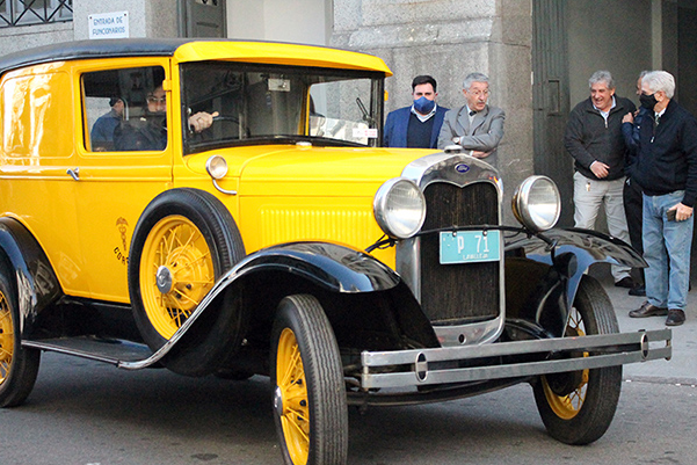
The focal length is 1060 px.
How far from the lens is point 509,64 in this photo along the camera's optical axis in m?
9.50

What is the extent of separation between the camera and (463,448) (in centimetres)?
512

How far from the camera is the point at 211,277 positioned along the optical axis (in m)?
5.25

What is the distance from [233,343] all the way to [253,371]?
267mm

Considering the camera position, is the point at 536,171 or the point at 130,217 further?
the point at 536,171

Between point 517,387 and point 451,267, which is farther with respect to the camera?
point 517,387

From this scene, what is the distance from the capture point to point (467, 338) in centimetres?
488

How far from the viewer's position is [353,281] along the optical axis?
13.8 ft

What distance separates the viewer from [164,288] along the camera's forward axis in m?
5.37

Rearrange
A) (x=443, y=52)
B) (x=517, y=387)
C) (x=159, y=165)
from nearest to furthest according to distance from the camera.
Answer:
(x=159, y=165) < (x=517, y=387) < (x=443, y=52)

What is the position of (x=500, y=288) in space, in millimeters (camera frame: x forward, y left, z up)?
(4983, -711, -261)

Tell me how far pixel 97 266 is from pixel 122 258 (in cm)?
23

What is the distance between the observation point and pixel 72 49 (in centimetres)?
598

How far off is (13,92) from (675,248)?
4780 millimetres

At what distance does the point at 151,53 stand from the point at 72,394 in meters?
2.30

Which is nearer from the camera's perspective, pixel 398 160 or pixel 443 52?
pixel 398 160

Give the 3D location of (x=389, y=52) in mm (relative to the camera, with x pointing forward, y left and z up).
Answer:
(9898, -378, 1675)

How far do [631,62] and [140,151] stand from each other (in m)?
8.60

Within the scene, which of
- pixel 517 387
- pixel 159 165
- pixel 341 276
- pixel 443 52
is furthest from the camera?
pixel 443 52

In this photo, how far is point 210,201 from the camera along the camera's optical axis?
5140mm

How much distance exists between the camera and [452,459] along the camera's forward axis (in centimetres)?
492

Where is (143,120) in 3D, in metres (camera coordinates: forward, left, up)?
(5.69, 1.10, 0.60)

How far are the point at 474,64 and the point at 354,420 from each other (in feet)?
15.0
